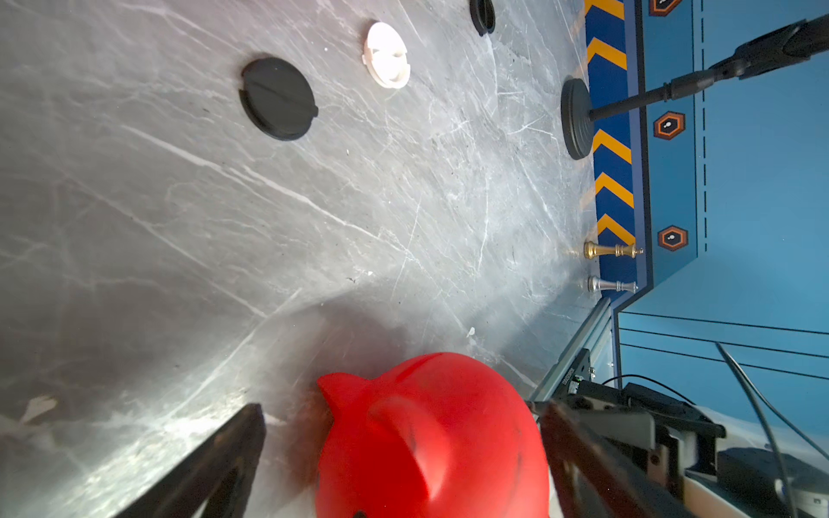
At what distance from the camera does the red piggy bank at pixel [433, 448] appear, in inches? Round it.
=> 4
